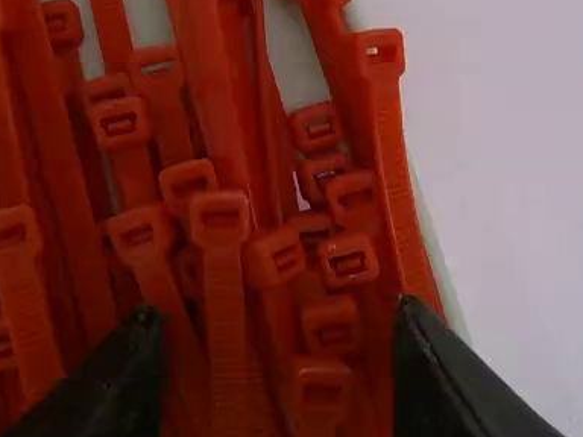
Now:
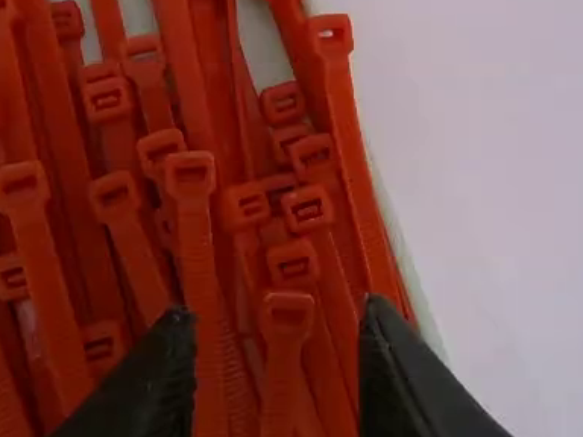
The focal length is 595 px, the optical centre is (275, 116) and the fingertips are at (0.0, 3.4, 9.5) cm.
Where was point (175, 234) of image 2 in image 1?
[200, 290]
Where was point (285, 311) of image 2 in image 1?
[319, 387]
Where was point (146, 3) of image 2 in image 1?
[159, 5]
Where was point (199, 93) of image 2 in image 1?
[227, 117]
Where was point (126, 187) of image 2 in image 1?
[150, 225]
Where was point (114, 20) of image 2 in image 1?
[119, 24]
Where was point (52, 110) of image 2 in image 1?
[48, 138]
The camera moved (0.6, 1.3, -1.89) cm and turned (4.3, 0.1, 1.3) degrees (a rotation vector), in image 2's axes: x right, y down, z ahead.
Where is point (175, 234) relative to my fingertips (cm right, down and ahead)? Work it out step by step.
Match in image 1: (200, 290)
Lens distortion: small
With the camera's turn undone = (200, 290) rotated by (-4.3, -0.1, -1.3) degrees = (202, 341)
Shift in y = 341 - 234 = 107 px
Pixels from centre = 341 - 116 = 225 px
Depth = (focal length * move down - pixels from centre * move ahead) / shift = (595 * 1.3 - 225 * (-1.89)) / 107 = (773.5 - (-425.25)) / 107 = 1198.75 / 107 = 11.2 cm
Right of the camera = (x - centre x) * depth / focal length = (175 - 275) * 11.2 / 595 = -1.9 cm
Down from the camera = (y - centre y) * depth / focal length = (234 - 116) * 11.2 / 595 = 2.2 cm
Offset = (right, down, depth) - fingertips = (-1.9, 2.2, 11.2) - (0.0, 3.4, 9.5) = (-1.9, -1.2, 1.7) cm
Between the fingers? no
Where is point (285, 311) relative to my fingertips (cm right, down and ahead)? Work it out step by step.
Match in image 1: (319, 387)
Lens distortion: small
With the camera's turn undone = (319, 387) rotated by (-4.3, -0.1, -1.3) degrees = (327, 442)
Shift in y = 442 - 311 = 131 px
Pixels from centre = 442 - 116 = 326 px
Depth = (focal length * move down - pixels from centre * move ahead) / shift = (595 * 1.3 - 326 * (-1.89)) / 131 = (773.5 - (-616.14)) / 131 = 1389.64 / 131 = 10.6 cm
Right of the camera = (x - centre x) * depth / focal length = (285 - 275) * 10.6 / 595 = 0.2 cm
Down from the camera = (y - centre y) * depth / focal length = (311 - 116) * 10.6 / 595 = 3.5 cm
Offset = (right, down, depth) - fingertips = (0.2, 3.5, 10.6) - (0.0, 3.4, 9.5) = (0.2, 0.1, 1.1) cm
Between the fingers? maybe
